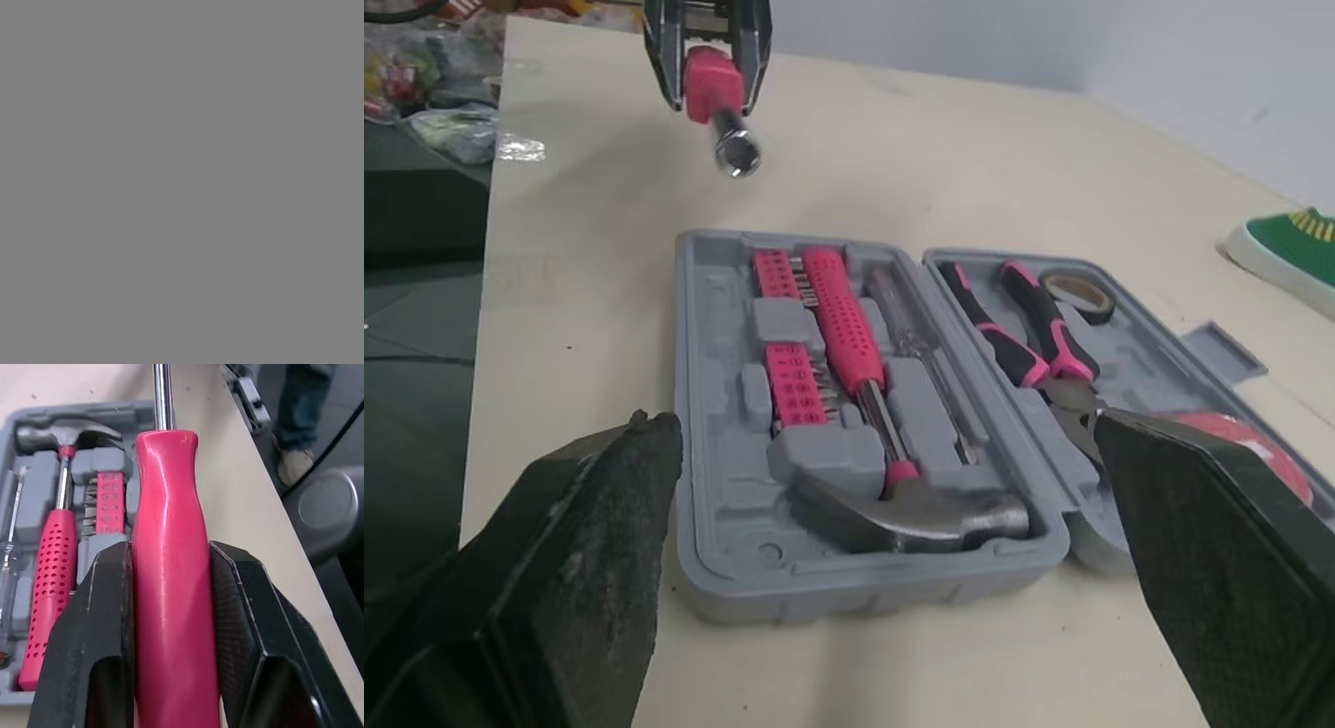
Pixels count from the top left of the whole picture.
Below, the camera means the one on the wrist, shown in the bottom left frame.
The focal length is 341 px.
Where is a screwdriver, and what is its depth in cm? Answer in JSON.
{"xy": [173, 494], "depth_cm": 9.0}
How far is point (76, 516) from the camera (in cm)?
21.0
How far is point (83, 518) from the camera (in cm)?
21.0
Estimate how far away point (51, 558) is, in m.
0.184
